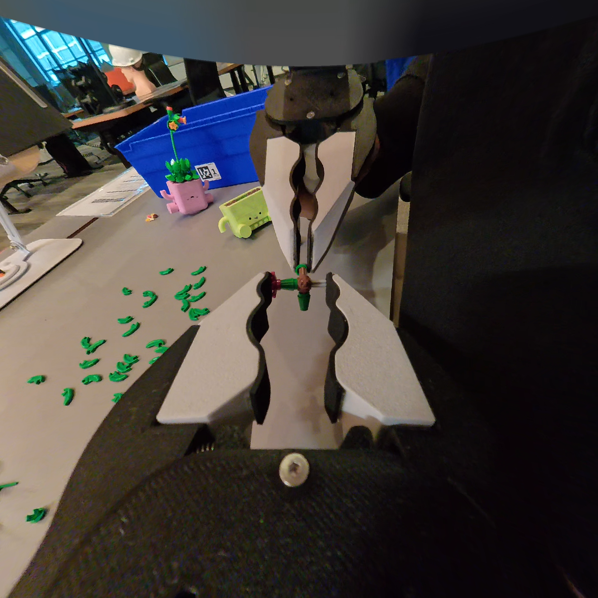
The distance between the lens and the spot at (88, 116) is 1915 millimeters.
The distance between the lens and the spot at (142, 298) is 301 millimeters.
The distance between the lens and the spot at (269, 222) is 354 millimeters.
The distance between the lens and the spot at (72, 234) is 493 millimeters.
